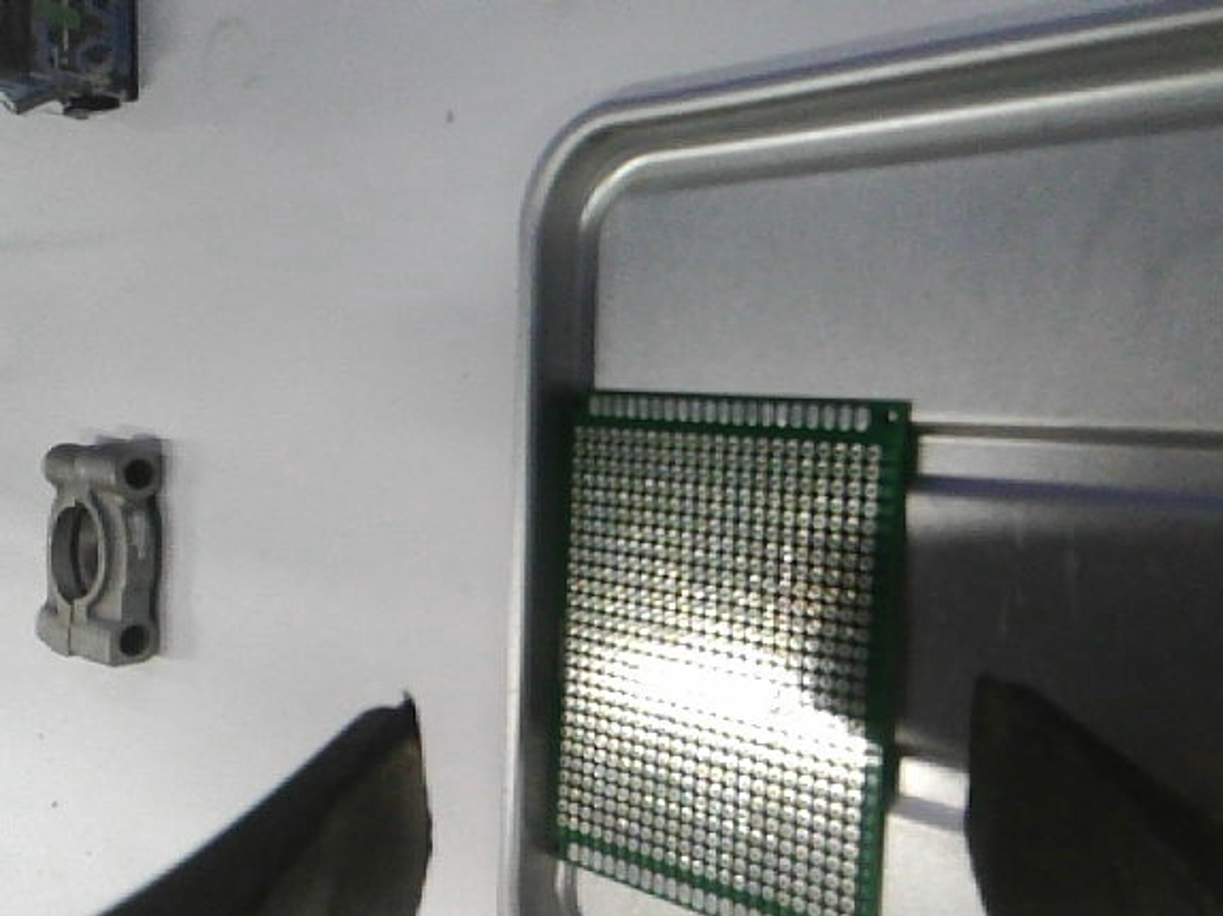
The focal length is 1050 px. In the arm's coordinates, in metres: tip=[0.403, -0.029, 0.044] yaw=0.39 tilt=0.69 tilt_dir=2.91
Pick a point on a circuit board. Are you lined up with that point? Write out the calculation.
Circuit board: at (736, 552)
Spot straight below the gripper: (846, 716)
Error right in the image ~ -0.018 m
Error up in the image ~ 0.022 m
Image right, in the arm's axes = (cos(yaw), sin(yaw)) = (cos(0.39), sin(0.39)) = (0.925, 0.380)
Image up, in the arm's axes = (-sin(yaw), cos(yaw)) = (-0.380, 0.925)
Move = error right * image right + error up * image up = -0.018 * (0.925, 0.380) + 0.022 * (-0.380, 0.925) = (-0.025, 0.014) m
Goal = tip + move = (0.403, -0.029) + (-0.025, 0.014) = (0.378, -0.015) m
Distance to move = sqrt((-0.025)**2 + 0.014**2) = 0.029 m
Lined up (within 0.02 m)? 0.029 >= 0.02, so no
